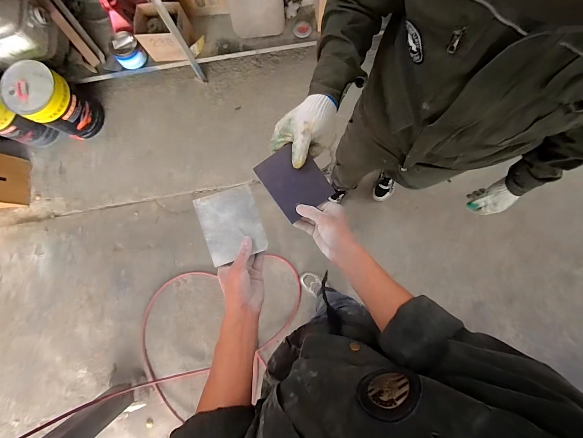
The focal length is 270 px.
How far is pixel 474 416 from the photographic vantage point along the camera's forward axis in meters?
0.22

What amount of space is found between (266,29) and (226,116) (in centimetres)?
49.9

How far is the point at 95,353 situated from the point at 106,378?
149mm

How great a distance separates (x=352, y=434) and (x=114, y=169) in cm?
188.8

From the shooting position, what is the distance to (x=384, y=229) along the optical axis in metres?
1.44

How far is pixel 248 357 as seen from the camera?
39.8cm

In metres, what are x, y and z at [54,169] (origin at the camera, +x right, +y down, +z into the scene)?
(-1.428, -0.298, 1.634)

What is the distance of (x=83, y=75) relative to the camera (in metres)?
1.51

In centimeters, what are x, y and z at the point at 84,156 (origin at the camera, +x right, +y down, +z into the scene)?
(-126.8, -38.2, 165.5)

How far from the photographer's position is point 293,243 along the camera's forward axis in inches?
58.22

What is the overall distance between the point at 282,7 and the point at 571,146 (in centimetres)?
128.3

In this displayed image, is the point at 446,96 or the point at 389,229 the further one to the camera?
the point at 389,229

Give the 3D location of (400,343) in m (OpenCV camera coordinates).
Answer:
(0.158, 0.180, 0.393)

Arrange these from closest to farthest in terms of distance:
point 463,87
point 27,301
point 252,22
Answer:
1. point 463,87
2. point 252,22
3. point 27,301

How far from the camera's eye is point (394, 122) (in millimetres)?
548

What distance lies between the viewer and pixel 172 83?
161.1 cm

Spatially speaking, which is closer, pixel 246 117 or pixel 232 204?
pixel 232 204

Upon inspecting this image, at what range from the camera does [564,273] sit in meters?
1.33

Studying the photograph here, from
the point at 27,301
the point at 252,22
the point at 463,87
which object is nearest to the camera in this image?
the point at 463,87

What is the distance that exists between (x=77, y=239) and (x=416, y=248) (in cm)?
187.6

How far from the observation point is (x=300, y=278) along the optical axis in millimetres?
1422

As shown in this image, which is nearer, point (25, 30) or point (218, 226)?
point (218, 226)

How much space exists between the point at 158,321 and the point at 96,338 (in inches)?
13.46
